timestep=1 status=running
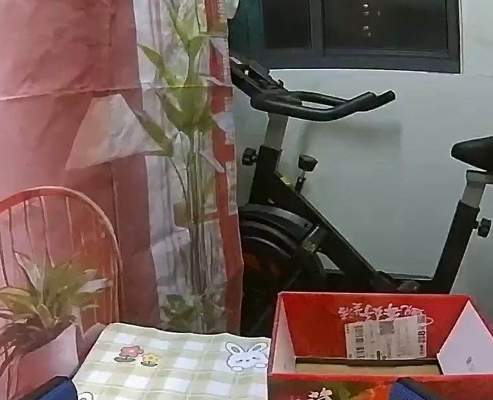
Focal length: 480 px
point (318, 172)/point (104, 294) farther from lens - Point (318, 172).
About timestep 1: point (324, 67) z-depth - 1650 millimeters.
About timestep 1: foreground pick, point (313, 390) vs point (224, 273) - Point (313, 390).
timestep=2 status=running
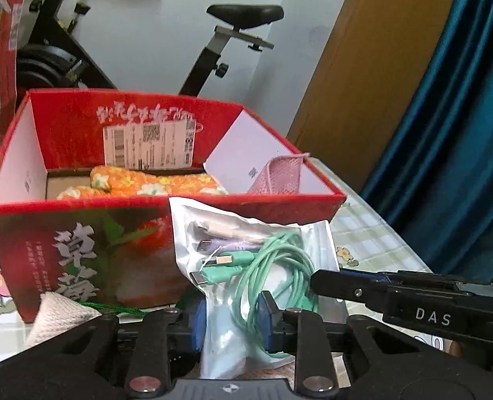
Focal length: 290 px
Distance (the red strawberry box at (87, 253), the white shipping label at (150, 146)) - 243 millimeters.
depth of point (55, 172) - 333 millimeters.
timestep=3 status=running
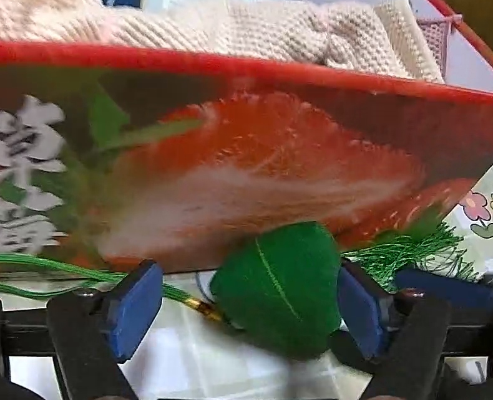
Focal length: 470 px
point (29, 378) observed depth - 169 millimeters.
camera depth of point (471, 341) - 90 millimeters.
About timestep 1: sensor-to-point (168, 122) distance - 1029 millimeters.
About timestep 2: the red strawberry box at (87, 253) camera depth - 174 millimeters.
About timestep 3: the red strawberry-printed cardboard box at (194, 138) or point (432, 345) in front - Point (432, 345).
